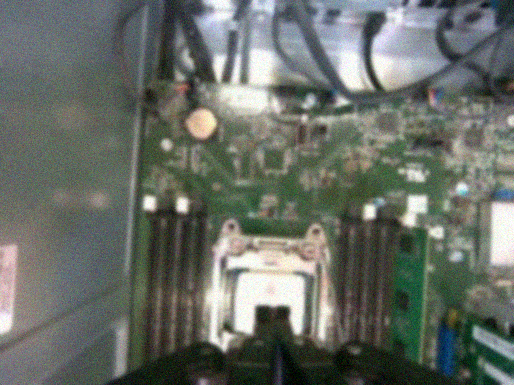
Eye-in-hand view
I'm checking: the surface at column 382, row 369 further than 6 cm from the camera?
yep
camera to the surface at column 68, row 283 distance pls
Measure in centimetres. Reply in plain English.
In camera coordinates, the surface at column 68, row 283 has a depth of 14.3 cm.
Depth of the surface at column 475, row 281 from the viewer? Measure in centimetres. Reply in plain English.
The surface at column 475, row 281 lies at roughly 20.7 cm from the camera.
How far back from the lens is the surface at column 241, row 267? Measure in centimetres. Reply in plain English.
Measured from the camera, the surface at column 241, row 267 is 20.4 cm away.
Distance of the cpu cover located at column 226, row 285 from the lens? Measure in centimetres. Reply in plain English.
The distance between the lens and the cpu cover located at column 226, row 285 is 20.7 cm.
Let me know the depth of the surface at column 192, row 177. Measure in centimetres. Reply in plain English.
The estimated depth of the surface at column 192, row 177 from the camera is 21.3 cm.
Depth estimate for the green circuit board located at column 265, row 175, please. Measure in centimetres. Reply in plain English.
The depth of the green circuit board located at column 265, row 175 is 21.2 cm.
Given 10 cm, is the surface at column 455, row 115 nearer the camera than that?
nope
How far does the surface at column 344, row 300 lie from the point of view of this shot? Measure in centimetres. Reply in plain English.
The depth at the surface at column 344, row 300 is 20.5 cm.
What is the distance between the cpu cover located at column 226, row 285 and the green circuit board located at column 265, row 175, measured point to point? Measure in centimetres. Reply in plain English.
The distance of the cpu cover located at column 226, row 285 from the green circuit board located at column 265, row 175 is about 7.6 cm.
